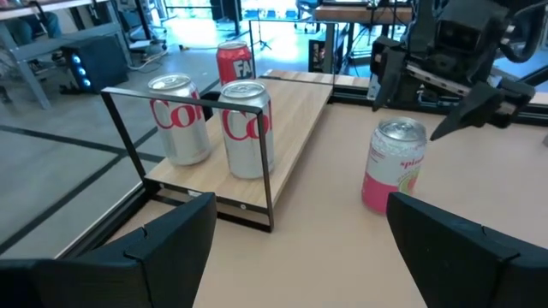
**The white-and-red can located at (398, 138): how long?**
5.1 in

